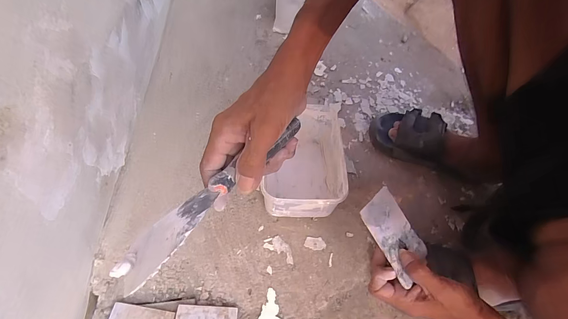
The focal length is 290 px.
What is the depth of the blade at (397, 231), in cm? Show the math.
Endpoints: (366, 204), (413, 283)
Actual span: about 11.6 cm
Span in pixels = sqrt((413 - 366)^2 + (283 - 204)^2) = 92 px
Distance = focal length * actual span / span in pixels = 290 * 11.6 / 92 = 36.6 cm
